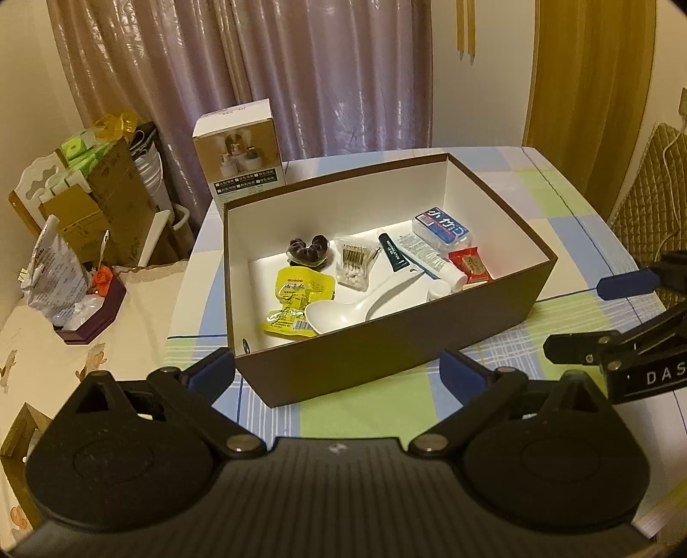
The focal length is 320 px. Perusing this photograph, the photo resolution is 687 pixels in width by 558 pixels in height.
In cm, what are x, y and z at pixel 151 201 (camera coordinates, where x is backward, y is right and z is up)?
(-127.1, -85.3, 32.9)

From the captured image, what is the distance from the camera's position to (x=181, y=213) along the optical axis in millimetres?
1586

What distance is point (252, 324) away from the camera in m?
0.38

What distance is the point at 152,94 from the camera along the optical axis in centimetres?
119.7

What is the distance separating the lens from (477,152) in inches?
26.53

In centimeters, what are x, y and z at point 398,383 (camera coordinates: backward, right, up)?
(-33.7, 6.8, -12.3)

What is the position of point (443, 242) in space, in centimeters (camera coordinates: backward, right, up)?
(-43.6, 15.1, 4.3)

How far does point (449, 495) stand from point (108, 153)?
4.299ft

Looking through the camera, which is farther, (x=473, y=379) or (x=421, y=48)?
(x=421, y=48)

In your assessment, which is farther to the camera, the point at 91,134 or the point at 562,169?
the point at 91,134

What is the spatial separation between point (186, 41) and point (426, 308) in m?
1.51

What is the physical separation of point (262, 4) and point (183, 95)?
574mm

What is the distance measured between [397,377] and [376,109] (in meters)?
1.42

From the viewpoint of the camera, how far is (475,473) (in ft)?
0.15

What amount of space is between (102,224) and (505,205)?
113.3 centimetres

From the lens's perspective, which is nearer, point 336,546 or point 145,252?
point 336,546

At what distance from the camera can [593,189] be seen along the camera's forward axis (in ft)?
2.55

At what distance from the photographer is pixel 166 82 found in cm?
119.1

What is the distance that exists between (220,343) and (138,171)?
3.863 feet

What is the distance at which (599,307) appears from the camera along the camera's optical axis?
0.36 m

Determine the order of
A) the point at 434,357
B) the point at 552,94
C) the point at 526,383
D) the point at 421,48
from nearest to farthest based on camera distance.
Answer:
the point at 526,383
the point at 434,357
the point at 552,94
the point at 421,48

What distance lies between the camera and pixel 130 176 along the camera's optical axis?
1.07m

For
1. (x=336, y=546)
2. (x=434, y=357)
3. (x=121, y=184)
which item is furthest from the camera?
(x=121, y=184)
